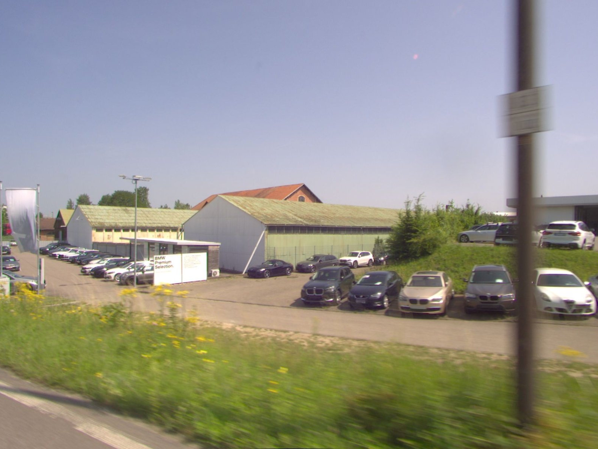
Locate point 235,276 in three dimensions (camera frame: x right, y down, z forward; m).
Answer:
(-5.11, 4.04, 29.29)

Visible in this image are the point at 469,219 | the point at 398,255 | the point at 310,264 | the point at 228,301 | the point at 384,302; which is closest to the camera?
the point at 384,302

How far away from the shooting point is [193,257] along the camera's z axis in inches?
1068

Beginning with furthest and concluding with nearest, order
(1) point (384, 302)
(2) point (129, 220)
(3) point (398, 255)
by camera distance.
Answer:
1. (2) point (129, 220)
2. (3) point (398, 255)
3. (1) point (384, 302)

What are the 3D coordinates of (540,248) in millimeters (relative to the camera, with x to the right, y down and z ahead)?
(1351, 128, 2084)

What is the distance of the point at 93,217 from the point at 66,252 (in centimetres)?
1064

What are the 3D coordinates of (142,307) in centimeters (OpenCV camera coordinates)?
(-735, 374, 1703)

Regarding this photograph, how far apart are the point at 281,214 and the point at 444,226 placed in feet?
52.5

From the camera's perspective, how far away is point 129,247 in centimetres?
5266

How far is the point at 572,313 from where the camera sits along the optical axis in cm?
1319

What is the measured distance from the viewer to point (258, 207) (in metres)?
38.6

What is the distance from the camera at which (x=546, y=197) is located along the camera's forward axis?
218 cm

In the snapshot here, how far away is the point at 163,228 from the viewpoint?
65.6 metres

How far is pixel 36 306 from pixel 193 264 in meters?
19.9

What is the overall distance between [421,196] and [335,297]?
1186 cm

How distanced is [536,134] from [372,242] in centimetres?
4347

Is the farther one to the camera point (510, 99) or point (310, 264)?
point (310, 264)

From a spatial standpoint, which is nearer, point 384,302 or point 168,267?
point 384,302

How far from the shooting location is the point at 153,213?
2756 inches

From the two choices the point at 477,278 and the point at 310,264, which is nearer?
the point at 477,278

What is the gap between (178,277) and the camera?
2634 centimetres

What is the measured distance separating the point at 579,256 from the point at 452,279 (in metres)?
6.11

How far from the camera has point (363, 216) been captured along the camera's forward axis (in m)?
48.7
